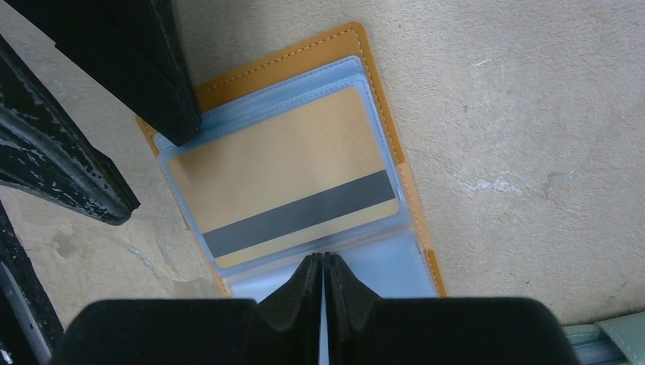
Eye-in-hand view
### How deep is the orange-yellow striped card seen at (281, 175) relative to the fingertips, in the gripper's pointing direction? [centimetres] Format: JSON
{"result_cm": 2.5}

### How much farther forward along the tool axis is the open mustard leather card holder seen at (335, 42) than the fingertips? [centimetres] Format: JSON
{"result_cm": 4.9}

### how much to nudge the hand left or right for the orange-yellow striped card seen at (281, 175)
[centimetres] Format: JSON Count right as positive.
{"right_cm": -1.7}

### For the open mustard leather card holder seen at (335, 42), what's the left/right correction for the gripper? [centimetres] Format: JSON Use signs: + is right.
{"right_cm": 0.6}

